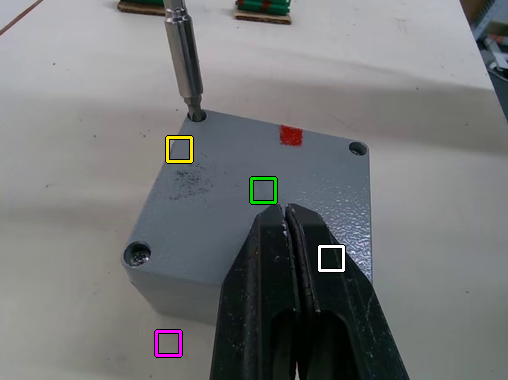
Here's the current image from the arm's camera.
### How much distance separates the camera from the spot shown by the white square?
about 68 mm

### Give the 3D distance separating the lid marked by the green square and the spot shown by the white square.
about 46 mm

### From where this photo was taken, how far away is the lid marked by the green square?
about 110 mm

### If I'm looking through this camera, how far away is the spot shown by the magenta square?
about 125 mm

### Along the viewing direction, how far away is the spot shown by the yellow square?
about 115 mm

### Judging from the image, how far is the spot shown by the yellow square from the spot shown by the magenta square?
about 78 mm

